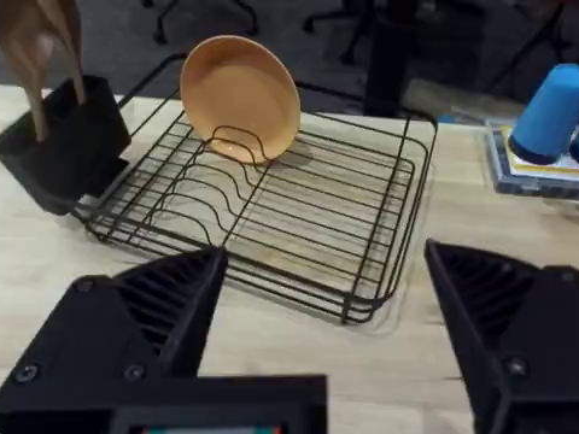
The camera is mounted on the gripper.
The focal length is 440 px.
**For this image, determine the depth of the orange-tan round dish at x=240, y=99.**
61.5 cm

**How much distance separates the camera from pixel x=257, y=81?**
59.3 cm

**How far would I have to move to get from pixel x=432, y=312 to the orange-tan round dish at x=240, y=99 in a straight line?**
37.7 cm

